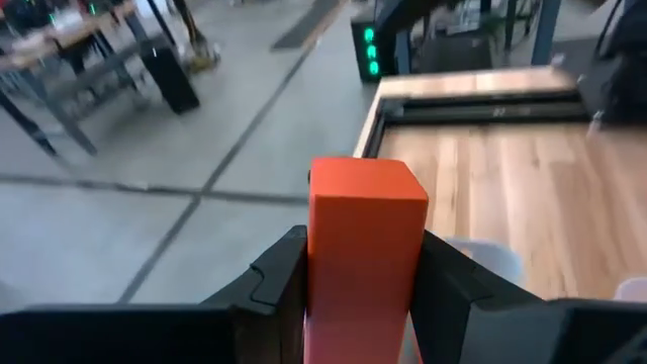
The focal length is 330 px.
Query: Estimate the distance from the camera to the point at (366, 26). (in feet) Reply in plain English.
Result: Measured from the camera, the point at (366, 26) is 7.4 feet away.
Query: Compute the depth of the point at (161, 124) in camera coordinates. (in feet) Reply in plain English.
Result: The distance between the lens and the point at (161, 124) is 9.4 feet.
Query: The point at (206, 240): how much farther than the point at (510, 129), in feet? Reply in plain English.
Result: The front-to-back separation from the point at (510, 129) back to the point at (206, 240) is 3.9 feet.
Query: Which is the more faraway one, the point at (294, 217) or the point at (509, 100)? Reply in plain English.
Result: Comparing how far the point at (294, 217) and the point at (509, 100) are from the camera, the farther is the point at (294, 217).
